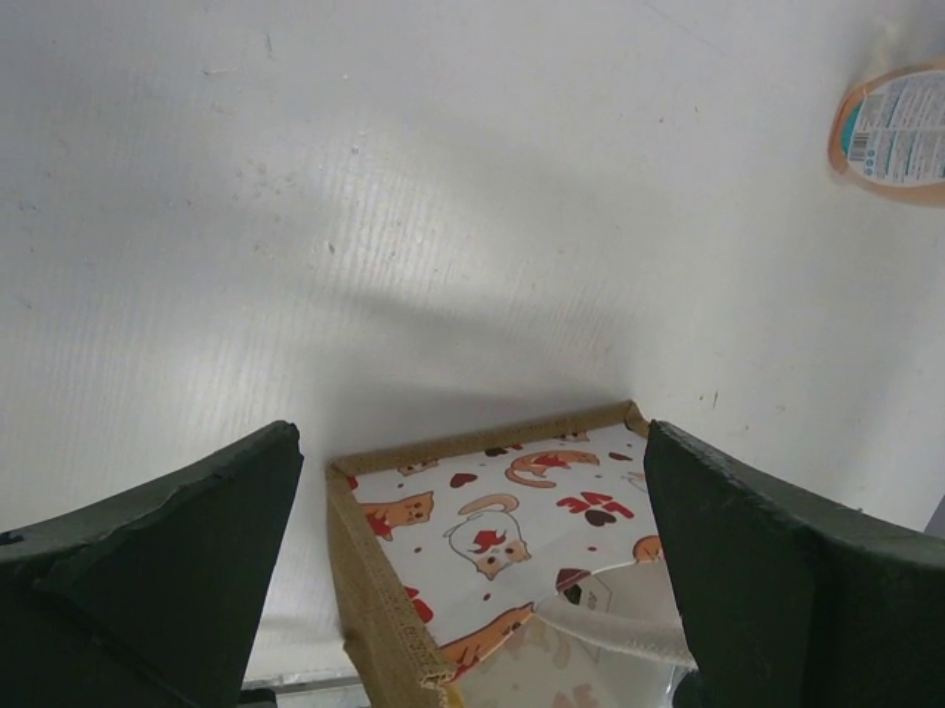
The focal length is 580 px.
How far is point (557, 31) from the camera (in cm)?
29.4
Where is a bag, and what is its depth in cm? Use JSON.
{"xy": [461, 534], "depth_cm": 27.4}
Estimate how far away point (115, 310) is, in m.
0.253
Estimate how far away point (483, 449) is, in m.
0.358
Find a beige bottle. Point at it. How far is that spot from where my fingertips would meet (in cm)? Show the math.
Where the fingertips would meet: pixel (473, 429), depth ≈ 14.9 cm
Beige bottle: pixel (888, 136), depth ≈ 36.5 cm
Forward = object depth - fingertip depth = 36.5 - 14.9 = 21.6 cm
Right of the fingertips ≈ 26.5 cm
Down from the fingertips ≈ -16.1 cm
Total distance = √(forward² + right² + down²) = √(21.6² + 26.5² + (-16.1)²) = 37.8 cm
